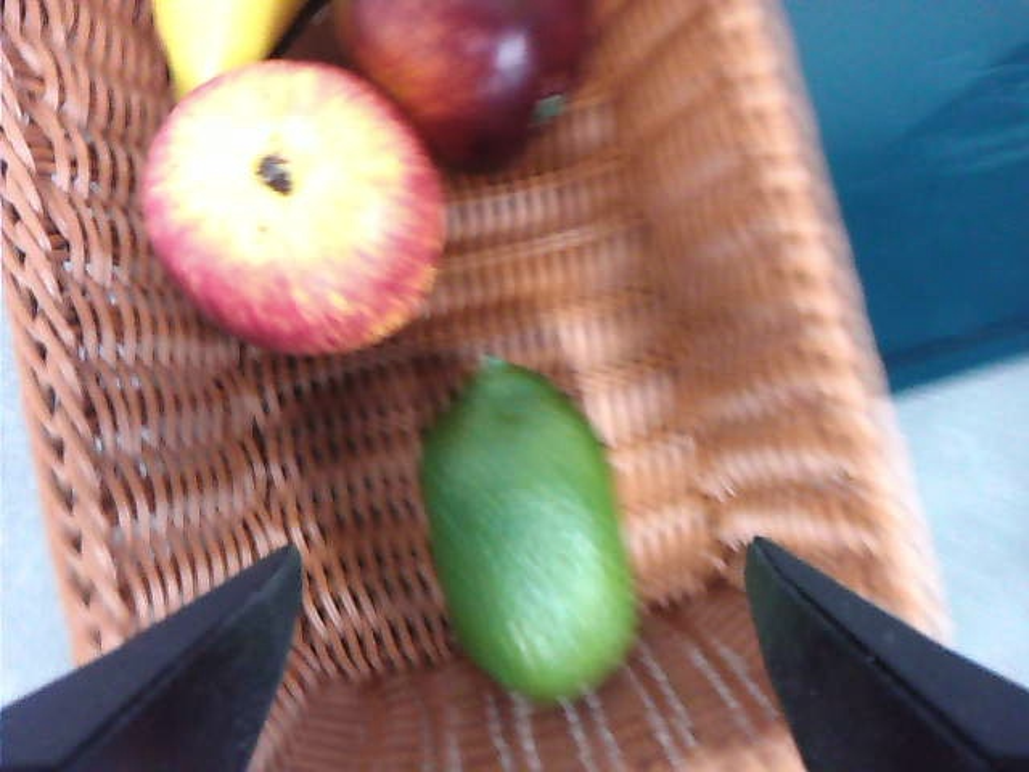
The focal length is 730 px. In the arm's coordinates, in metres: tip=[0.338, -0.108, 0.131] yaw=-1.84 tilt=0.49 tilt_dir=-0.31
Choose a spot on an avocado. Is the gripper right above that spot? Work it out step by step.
Avocado: at (528, 555)
Spot straight below the gripper: (526, 541)
Error right in the image: about 0.001 m
Error up in the image: about -0.003 m
Image right, in the arm's axes = (cos(yaw), sin(yaw)) = (cos(-1.84), sin(-1.84)) = (-0.266, -0.964)
Image up, in the arm's axes = (-sin(yaw), cos(yaw)) = (0.964, -0.266)
Move = error right * image right + error up * image up = 0.001 * (-0.266, -0.964) + (-0.003) * (0.964, -0.266) = (-0.003, 0.000) m
Goal = tip + move = (0.338, -0.108) + (-0.003, 0.000) = (0.335, -0.108) m
Distance to move = sqrt((-0.003)^2 + 0.000^2) = 0.003 m
Lined up (within 0.02 m)? 0.003 < 0.02, so yes
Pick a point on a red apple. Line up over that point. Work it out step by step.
Red apple: at (291, 206)
Spot straight below the gripper: (526, 541)
Error right in the image: about -0.051 m
Error up in the image: about 0.074 m
Image right, in the arm's axes = (cos(yaw), sin(yaw)) = (cos(-1.84), sin(-1.84)) = (-0.266, -0.964)
Image up, in the arm's axes = (-sin(yaw), cos(yaw)) = (0.964, -0.266)
Move = error right * image right + error up * image up = -0.051 * (-0.266, -0.964) + 0.074 * (0.964, -0.266) = (0.085, 0.029) m
Goal = tip + move = (0.338, -0.108) + (0.085, 0.029) = (0.423, -0.079) m
Distance to move = sqrt(0.085^2 + 0.029^2) = 0.090 m
Lined up to begin with (within 0.02 m)? 0.090 >= 0.02, so no
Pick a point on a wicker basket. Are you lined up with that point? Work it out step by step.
Wicker basket: at (756, 401)
Spot straight below the gripper: (526, 541)
Error right in the image: about 0.065 m
Error up in the image: about 0.036 m
Image right, in the arm's axes = (cos(yaw), sin(yaw)) = (cos(-1.84), sin(-1.84)) = (-0.266, -0.964)
Image up, in the arm's axes = (-sin(yaw), cos(yaw)) = (0.964, -0.266)
Move = error right * image right + error up * image up = 0.065 * (-0.266, -0.964) + 0.036 * (0.964, -0.266) = (0.017, -0.072) m
Goal = tip + move = (0.338, -0.108) + (0.017, -0.072) = (0.355, -0.180) m
Distance to move = sqrt(0.017^2 + (-0.072)^2) = 0.074 m
Lined up (within 0.02 m)? 0.074 >= 0.02, so no
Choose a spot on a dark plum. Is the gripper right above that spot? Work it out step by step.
Dark plum: at (467, 63)
Spot straight below the gripper: (526, 541)
Error right in the image: about -0.013 m
Error up in the image: about 0.116 m
Image right, in the arm's axes = (cos(yaw), sin(yaw)) = (cos(-1.84), sin(-1.84)) = (-0.266, -0.964)
Image up, in the arm's axes = (-sin(yaw), cos(yaw)) = (0.964, -0.266)
Move = error right * image right + error up * image up = -0.013 * (-0.266, -0.964) + 0.116 * (0.964, -0.266) = (0.115, -0.018) m
Goal = tip + move = (0.338, -0.108) + (0.115, -0.018) = (0.453, -0.126) m
Distance to move = sqrt(0.115^2 + (-0.018)^2) = 0.116 m
Lined up (within 0.02 m)? 0.116 >= 0.02, so no
